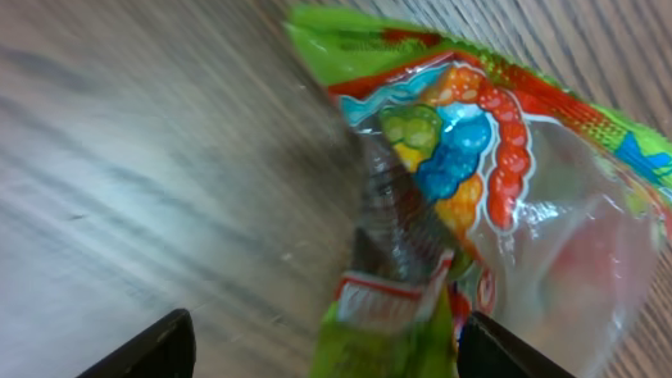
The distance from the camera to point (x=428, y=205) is 5.2 inches.
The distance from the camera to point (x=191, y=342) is 3.8 inches.
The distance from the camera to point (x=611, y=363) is 6.9 inches.
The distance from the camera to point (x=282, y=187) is 5.4 inches.
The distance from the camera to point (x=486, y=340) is 3.2 inches.
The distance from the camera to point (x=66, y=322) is 6.0 inches.
